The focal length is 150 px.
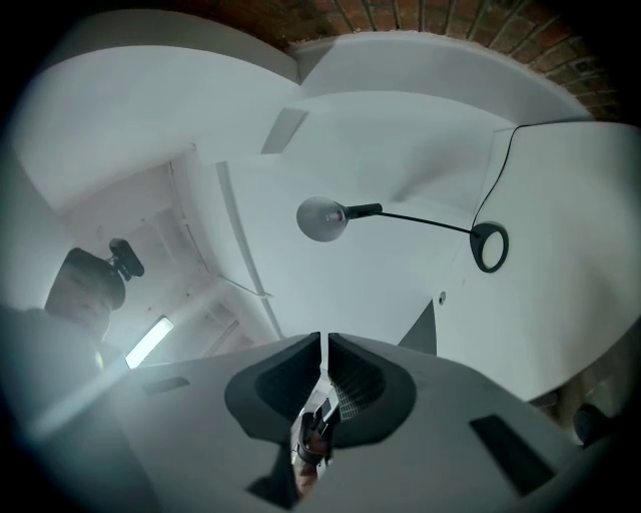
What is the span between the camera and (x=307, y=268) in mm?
921

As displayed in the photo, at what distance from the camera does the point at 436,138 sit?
346mm

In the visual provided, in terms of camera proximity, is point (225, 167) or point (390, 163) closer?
point (390, 163)

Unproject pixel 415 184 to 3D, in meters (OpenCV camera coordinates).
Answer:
(0.309, -0.257, 0.462)

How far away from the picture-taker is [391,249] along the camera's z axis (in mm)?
635

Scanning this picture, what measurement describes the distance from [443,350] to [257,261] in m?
1.235

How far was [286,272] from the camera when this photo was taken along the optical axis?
3.411 feet

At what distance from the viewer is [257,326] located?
204.8 centimetres

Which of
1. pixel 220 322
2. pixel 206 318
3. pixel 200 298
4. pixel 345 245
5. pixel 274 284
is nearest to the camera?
pixel 345 245

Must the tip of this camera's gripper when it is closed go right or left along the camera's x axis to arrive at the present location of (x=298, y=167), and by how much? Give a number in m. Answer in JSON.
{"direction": "left", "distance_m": 0.118}

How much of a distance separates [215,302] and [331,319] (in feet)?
6.744

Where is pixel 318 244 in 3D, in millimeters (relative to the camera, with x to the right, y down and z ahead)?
(-44, -66, 788)

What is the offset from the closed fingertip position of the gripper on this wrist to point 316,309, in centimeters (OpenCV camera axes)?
(-7.5, 34.8, 103.3)

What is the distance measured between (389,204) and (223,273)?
67.33 inches

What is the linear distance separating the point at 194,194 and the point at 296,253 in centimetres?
101.9

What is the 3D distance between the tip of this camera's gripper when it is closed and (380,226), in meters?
0.573

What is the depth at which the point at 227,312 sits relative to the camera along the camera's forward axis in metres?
2.324

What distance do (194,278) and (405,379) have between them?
2.271 metres

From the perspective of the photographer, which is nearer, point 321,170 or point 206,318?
point 321,170

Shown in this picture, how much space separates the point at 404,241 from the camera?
1.943 ft

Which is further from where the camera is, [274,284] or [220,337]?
[220,337]

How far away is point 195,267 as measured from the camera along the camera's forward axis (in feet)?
5.005

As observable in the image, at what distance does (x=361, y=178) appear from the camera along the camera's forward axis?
20.88 inches

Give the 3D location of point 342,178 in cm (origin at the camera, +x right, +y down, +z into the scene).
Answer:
(5.7, -31.2, 55.8)

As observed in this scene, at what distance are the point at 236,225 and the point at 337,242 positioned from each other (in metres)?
0.737

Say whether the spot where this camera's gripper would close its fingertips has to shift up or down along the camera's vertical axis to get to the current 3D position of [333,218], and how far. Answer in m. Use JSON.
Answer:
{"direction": "up", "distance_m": 0.166}

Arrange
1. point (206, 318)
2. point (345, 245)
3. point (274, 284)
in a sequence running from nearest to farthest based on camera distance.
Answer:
point (345, 245)
point (274, 284)
point (206, 318)
